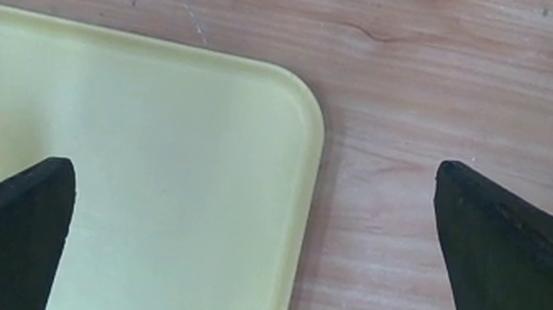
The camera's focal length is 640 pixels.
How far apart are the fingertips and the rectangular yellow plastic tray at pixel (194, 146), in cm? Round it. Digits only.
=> 17
